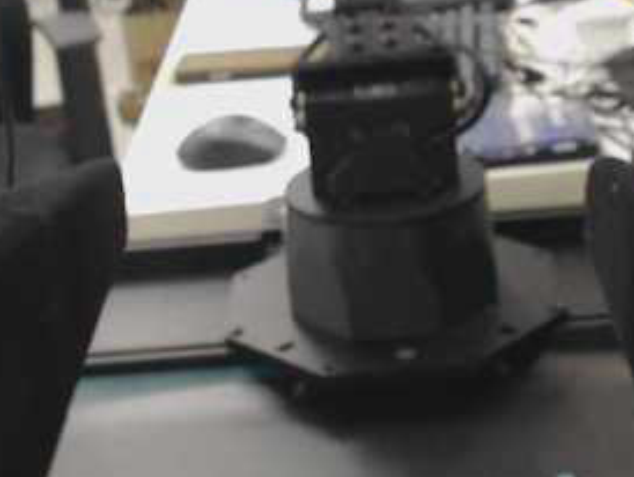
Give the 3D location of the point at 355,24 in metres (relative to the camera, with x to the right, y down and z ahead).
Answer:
(0.019, -0.107, 0.746)

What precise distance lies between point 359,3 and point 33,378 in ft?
2.004

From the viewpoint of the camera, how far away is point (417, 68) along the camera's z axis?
0.719m

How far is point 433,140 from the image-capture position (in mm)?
732

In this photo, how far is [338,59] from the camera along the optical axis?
2.359ft

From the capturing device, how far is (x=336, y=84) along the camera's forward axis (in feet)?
2.371

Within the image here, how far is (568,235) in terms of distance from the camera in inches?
35.48

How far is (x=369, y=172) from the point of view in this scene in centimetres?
73.7

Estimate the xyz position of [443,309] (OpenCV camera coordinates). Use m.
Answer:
(0.063, 0.035, 0.759)

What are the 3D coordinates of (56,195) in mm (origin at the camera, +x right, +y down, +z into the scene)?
(-25, -4, 145)

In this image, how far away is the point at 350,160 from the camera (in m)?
0.734

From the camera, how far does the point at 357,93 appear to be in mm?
720

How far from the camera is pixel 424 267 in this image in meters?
0.746
